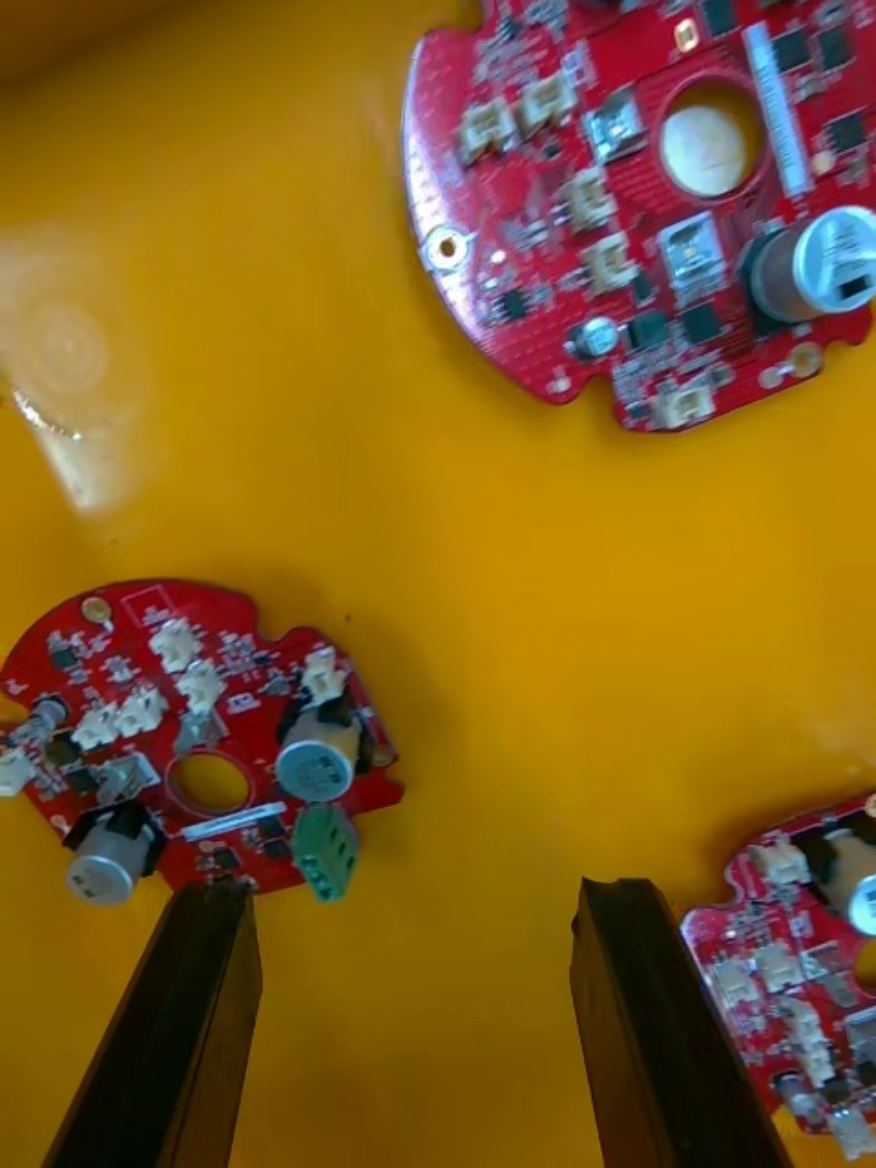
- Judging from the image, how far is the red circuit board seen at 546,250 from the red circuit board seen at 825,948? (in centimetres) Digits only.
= 16.3
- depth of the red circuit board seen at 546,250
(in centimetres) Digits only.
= 12.6
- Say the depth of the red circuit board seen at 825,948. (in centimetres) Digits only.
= 16.2
